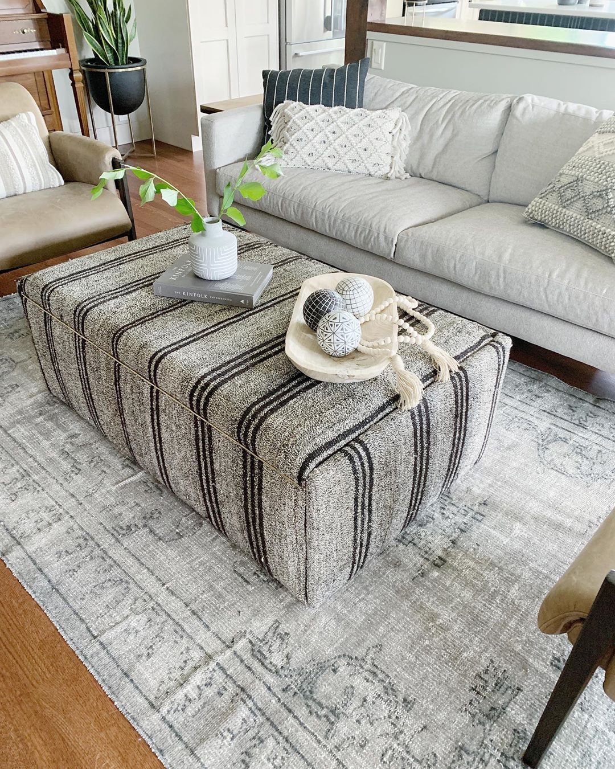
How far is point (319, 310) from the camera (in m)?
1.404
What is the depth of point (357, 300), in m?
1.482
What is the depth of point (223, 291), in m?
1.633
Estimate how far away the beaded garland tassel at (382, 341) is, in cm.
139.5
